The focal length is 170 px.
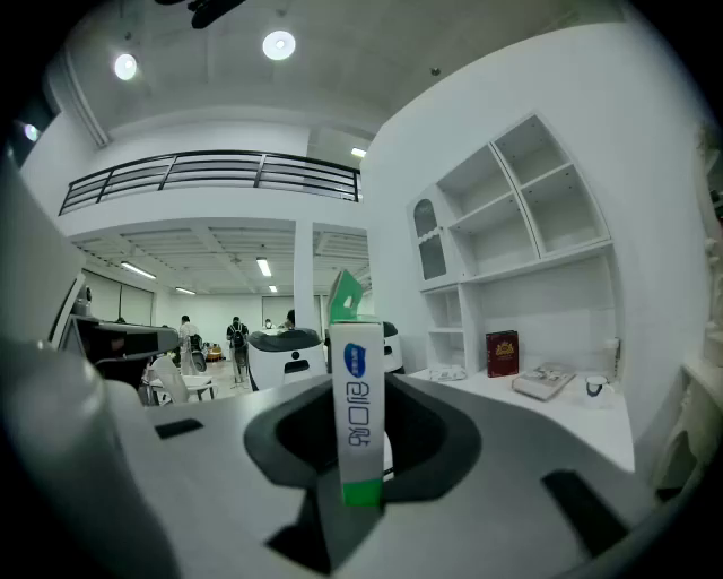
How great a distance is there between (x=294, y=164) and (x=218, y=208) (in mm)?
1512

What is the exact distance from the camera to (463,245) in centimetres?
93.2

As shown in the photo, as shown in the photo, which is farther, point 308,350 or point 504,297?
point 308,350

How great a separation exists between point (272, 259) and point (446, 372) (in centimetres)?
407.7

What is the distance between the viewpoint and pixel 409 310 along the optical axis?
162.6 cm

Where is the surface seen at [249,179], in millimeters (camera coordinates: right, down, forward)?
(-1737, -1647, 2017)

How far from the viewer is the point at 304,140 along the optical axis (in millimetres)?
2721

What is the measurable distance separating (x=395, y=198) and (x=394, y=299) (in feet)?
3.73

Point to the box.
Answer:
[359, 413]

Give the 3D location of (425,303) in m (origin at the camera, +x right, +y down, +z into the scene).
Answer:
(0.402, 0.099, 1.092)

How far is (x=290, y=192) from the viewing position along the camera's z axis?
205.7 centimetres

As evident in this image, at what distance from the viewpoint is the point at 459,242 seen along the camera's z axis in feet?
3.00

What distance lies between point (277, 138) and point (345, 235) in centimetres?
241.4

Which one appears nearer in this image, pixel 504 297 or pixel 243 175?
pixel 504 297

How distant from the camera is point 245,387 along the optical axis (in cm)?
326.5

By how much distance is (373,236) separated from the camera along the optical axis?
2.29m

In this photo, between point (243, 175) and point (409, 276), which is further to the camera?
point (243, 175)

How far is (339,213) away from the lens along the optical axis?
2331 mm
